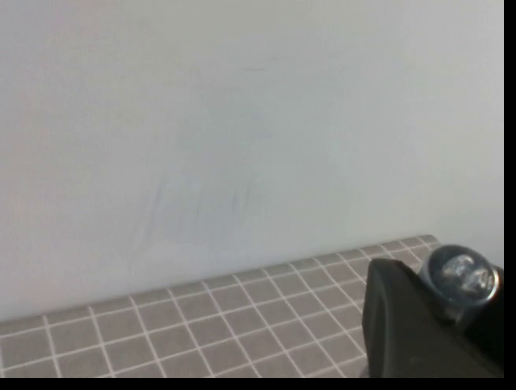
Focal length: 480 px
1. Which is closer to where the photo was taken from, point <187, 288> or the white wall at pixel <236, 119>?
the white wall at pixel <236, 119>
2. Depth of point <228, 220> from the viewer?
approximately 0.590 m
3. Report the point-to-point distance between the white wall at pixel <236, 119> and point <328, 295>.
approximately 0.286 m
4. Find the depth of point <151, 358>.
approximately 0.503 m
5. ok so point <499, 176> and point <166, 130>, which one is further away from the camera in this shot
point <499, 176>
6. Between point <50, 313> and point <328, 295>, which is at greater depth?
point <328, 295>
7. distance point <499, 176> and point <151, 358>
approximately 0.690 m
